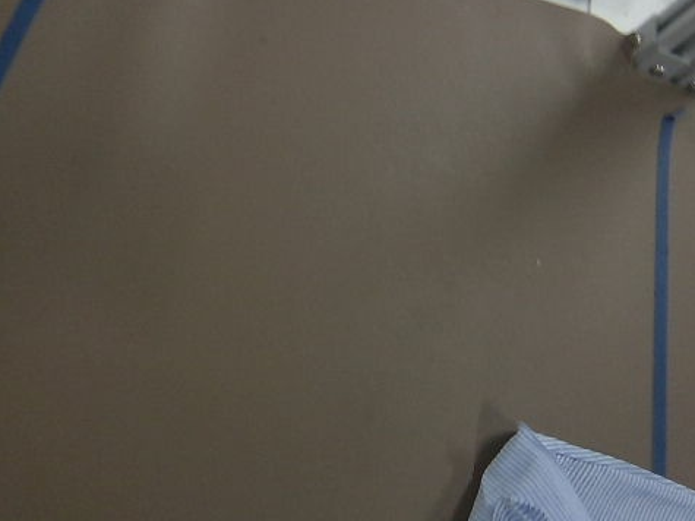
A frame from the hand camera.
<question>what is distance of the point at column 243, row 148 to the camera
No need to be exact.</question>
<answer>14 inches</answer>
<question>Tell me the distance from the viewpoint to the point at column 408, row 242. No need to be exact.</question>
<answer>15 inches</answer>
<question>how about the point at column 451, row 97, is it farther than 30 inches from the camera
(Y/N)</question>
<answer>N</answer>
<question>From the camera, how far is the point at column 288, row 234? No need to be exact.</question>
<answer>14 inches</answer>
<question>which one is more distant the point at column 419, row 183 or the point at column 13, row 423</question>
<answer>The point at column 419, row 183</answer>
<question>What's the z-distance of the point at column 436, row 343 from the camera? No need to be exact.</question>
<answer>14 inches</answer>
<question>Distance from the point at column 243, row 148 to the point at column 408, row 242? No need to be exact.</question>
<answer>4 inches</answer>
